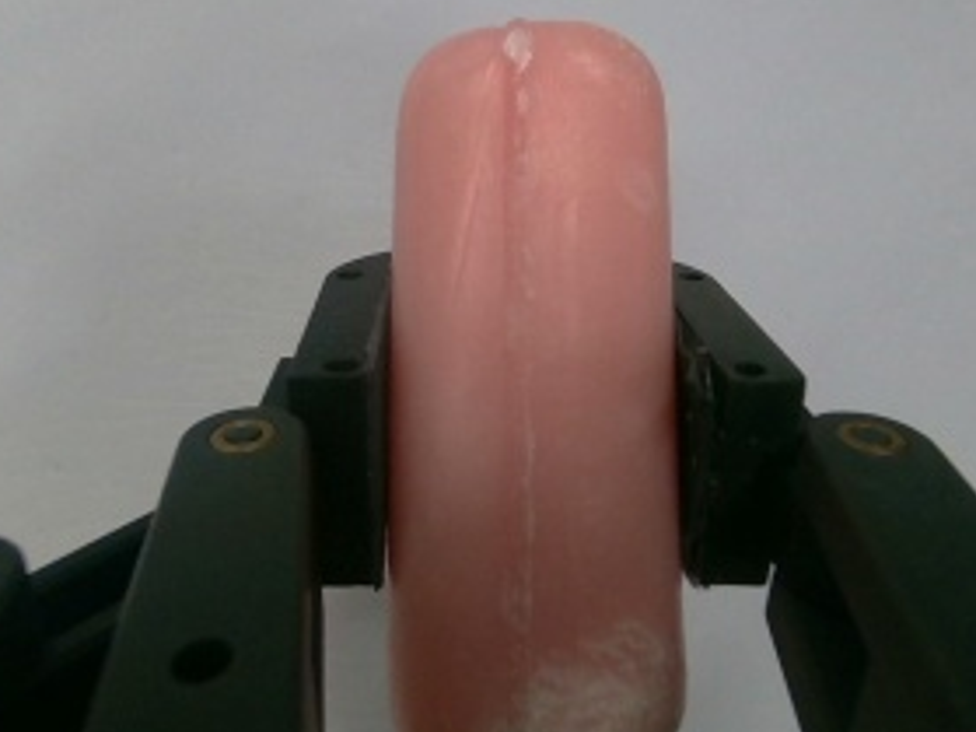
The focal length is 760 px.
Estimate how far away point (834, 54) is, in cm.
17.9
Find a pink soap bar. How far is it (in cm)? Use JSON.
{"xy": [533, 572], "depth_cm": 7.5}
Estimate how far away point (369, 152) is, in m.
0.161
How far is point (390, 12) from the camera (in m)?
0.168
